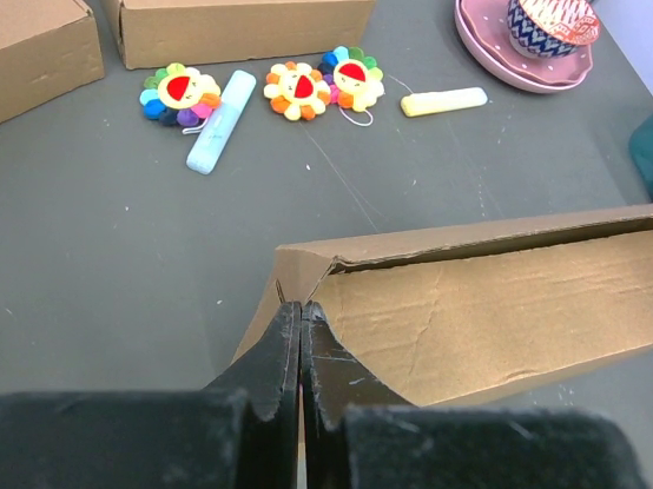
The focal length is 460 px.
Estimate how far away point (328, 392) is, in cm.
7.8
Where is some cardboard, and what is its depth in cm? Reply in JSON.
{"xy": [485, 312], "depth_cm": 20.3}
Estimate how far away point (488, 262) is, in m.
0.221
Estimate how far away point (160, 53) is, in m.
0.422
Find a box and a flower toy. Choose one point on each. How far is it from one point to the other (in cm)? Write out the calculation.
Box: at (167, 18), depth ≈ 39.5 cm
Flower toy: at (298, 92), depth ≈ 44.9 cm
Gap across the image ≈ 12.2 cm
Depth gap = 44.9 - 39.5 = 5.4 cm
Distance = √(gap across the image² + depth gap²) = √(12.2² + 5.4²) = 13.3 cm
